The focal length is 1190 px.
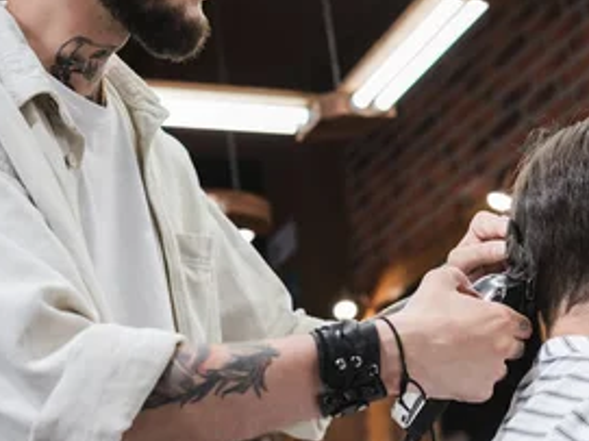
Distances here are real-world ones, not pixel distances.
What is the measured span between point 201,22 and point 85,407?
22.1 inches

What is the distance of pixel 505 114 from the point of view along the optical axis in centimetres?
506

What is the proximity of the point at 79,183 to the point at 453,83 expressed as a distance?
4.33 meters

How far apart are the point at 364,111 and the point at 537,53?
126cm

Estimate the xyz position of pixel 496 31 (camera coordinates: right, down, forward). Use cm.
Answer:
(89, -84, 518)

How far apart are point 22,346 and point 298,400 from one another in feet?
0.80

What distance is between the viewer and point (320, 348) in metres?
1.08

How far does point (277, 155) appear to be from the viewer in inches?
263

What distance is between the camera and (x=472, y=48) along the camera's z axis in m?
5.37

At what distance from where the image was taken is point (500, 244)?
1.41 meters

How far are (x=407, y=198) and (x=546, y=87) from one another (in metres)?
1.19

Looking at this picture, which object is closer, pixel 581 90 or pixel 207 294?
pixel 207 294

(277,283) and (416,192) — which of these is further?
(416,192)

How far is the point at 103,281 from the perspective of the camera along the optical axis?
1.31 meters

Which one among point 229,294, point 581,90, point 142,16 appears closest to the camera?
point 142,16

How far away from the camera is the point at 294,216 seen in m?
6.37

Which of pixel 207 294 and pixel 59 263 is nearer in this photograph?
pixel 59 263

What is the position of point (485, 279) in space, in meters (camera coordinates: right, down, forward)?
(0.21, 0.07, 1.32)

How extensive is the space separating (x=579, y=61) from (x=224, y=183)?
3.14 meters

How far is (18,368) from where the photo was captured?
3.27 feet

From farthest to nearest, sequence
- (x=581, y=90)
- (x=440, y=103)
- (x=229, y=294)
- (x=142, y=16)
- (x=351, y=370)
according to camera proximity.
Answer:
(x=440, y=103) → (x=581, y=90) → (x=229, y=294) → (x=142, y=16) → (x=351, y=370)

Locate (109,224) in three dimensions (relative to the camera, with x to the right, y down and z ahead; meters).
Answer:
(-0.21, 0.00, 1.36)

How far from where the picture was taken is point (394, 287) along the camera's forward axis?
578 centimetres
